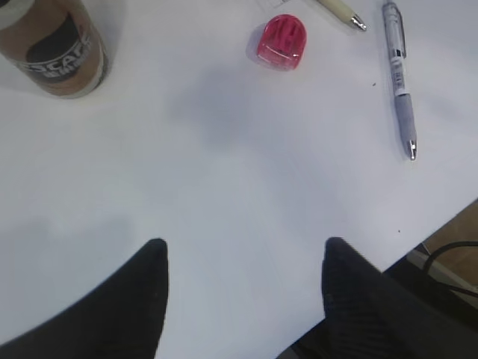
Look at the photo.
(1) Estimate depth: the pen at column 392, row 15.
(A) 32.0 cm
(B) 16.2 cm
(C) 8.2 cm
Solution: A
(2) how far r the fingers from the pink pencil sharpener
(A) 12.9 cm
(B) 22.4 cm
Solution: B
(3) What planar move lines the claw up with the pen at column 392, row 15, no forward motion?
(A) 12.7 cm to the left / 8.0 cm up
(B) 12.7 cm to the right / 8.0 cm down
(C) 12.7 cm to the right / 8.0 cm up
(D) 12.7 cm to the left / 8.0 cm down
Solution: C
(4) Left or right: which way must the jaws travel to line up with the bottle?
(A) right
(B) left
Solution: B
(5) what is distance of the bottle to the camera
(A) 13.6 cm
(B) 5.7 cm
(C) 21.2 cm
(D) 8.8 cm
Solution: C
